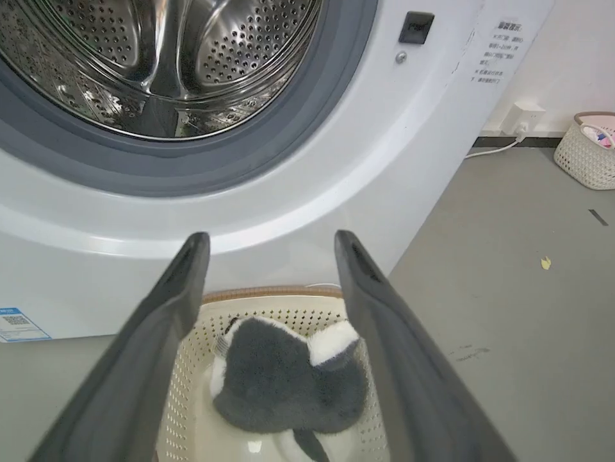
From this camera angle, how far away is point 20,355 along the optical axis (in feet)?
1.465

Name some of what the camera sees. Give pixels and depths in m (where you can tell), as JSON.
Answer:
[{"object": "shiny perforated steel drum", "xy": [148, 58]}, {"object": "plush", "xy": [283, 385], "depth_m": 0.386}]

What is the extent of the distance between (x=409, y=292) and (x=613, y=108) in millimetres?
1075

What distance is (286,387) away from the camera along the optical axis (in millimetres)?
388

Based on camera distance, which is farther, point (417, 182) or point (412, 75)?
point (417, 182)

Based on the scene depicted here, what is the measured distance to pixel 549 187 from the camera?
0.995 m

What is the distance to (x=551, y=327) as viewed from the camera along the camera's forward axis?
66.7 cm

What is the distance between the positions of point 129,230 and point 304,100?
23.4 centimetres

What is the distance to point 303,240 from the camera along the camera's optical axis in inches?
14.92

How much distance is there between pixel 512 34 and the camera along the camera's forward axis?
0.241 m

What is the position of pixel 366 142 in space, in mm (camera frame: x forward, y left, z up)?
(311, -55, 87)

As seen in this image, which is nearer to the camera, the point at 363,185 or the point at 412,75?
the point at 412,75

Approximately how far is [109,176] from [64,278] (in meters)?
0.162

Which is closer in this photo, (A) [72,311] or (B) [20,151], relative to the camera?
(B) [20,151]

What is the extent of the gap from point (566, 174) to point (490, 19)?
3.584 ft

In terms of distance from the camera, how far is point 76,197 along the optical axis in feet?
0.936

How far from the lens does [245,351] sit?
1.305ft

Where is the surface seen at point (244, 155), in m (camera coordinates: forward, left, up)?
(0.299, 0.063, 0.073)
